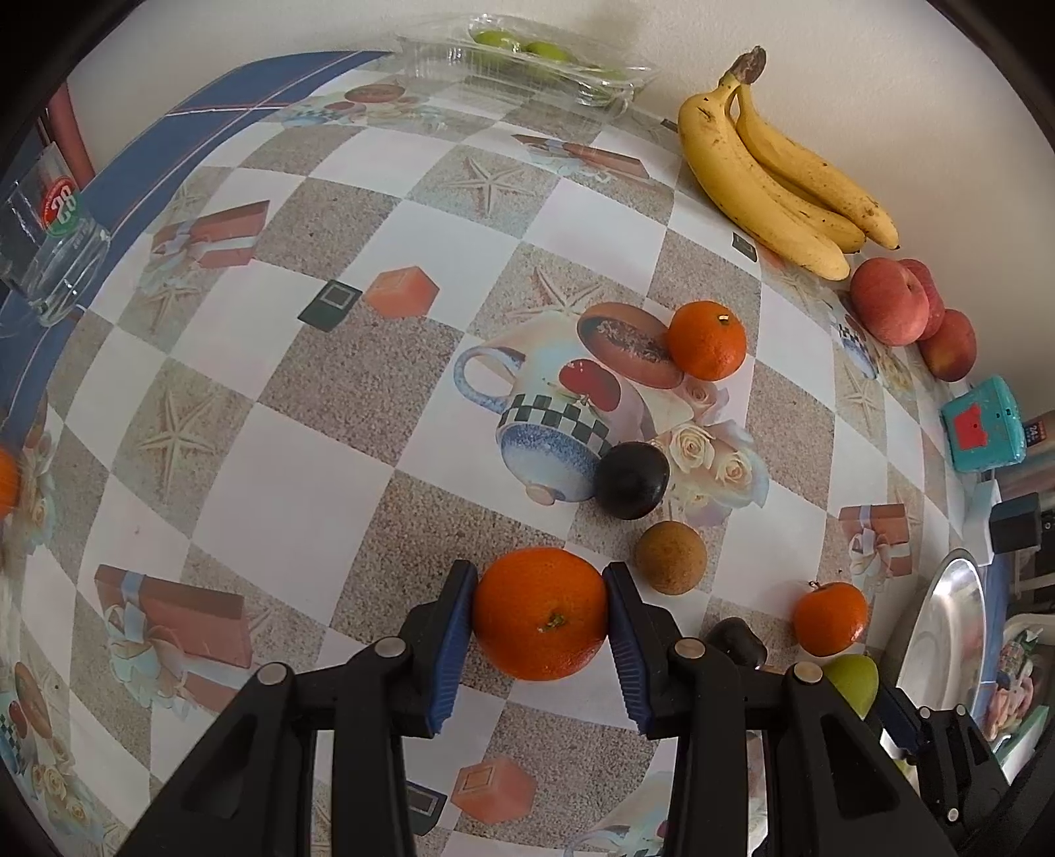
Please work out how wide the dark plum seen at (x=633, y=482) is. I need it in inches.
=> 1.0 inches
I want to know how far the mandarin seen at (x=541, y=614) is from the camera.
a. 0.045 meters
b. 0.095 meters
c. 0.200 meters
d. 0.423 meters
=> b
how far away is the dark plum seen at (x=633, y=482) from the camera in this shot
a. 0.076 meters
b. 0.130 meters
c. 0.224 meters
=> b
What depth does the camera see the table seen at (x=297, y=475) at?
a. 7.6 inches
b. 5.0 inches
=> b
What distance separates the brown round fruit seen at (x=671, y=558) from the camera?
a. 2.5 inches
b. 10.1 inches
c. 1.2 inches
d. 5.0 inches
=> d
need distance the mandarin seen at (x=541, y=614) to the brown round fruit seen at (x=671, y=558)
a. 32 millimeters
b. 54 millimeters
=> b
